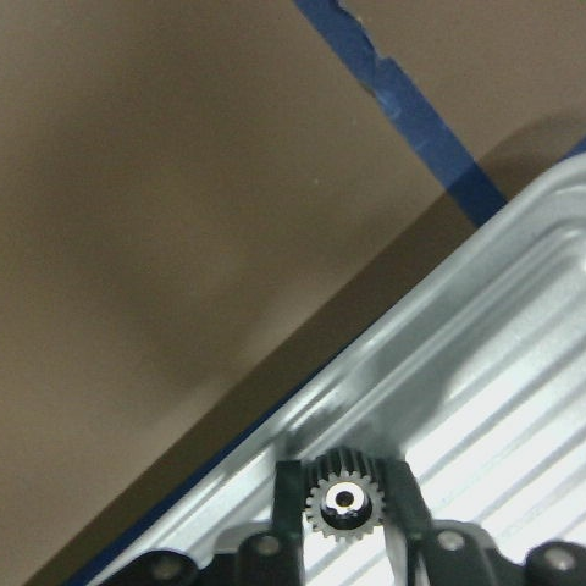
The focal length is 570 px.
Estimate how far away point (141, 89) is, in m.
0.137
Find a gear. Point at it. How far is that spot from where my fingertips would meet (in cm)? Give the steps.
Where the fingertips would meet: at (342, 497), depth ≈ 16.0 cm
Gear: at (344, 501), depth ≈ 14.2 cm
Ahead = object depth - fingertip depth = 14.2 - 16.0 = -1.8 cm
Right of the fingertips ≈ -0.1 cm
Down from the fingertips ≈ -0.6 cm
Distance = √(ahead² + right² + down²) = √((-1.8)² + (-0.1)² + (-0.6)²) = 1.9 cm
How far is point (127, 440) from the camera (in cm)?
15.3
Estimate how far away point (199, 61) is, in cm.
13.6
